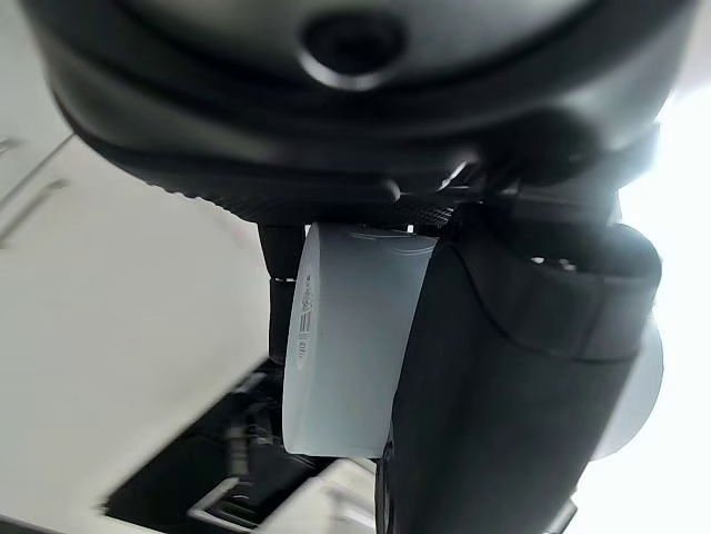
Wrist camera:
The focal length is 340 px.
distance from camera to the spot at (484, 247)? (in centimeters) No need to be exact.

Approx. 6 cm

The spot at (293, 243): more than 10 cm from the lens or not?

Yes

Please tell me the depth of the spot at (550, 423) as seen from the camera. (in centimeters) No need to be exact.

Approx. 6 cm

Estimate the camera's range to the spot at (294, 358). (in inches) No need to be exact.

Approx. 4 in

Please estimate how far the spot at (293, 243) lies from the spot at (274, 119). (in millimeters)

Approx. 82 mm

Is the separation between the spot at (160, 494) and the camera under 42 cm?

No

